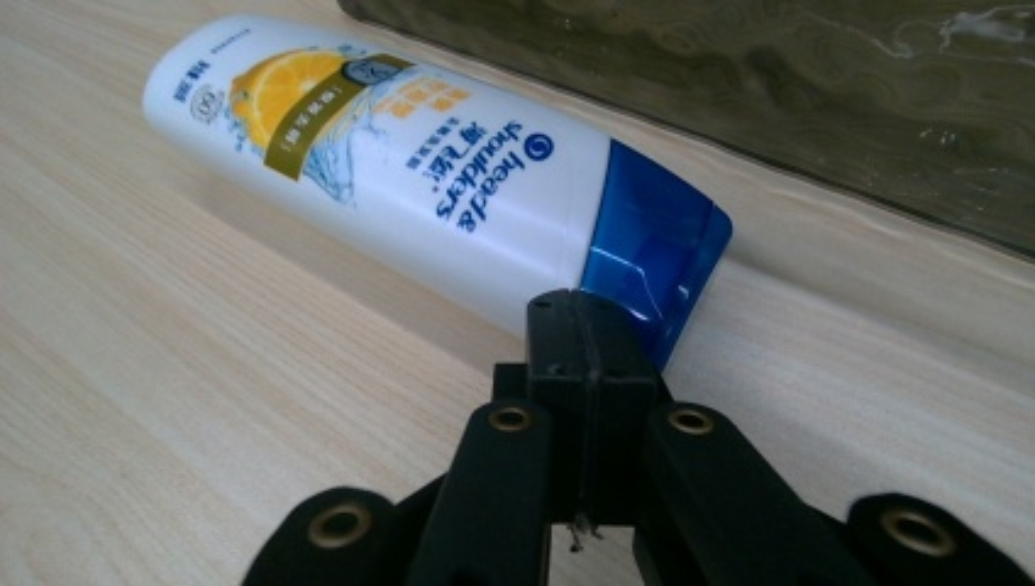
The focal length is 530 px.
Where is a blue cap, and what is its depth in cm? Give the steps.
Position in the image: (662, 233)
Edge pixels: (593, 232), (702, 287)
Apparent size = sqrt((702 - 593)^2 + (287 - 232)^2) = 122 px
Physical size ≈ 2.5 cm
Distance from the camera = focal length * physical size / apparent size = 530 * 2.5 / 122 = 10.9 cm
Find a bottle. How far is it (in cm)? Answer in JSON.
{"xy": [486, 194], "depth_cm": 12.1}
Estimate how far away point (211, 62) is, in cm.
15.0
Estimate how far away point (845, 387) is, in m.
0.122
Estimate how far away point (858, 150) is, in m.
0.129
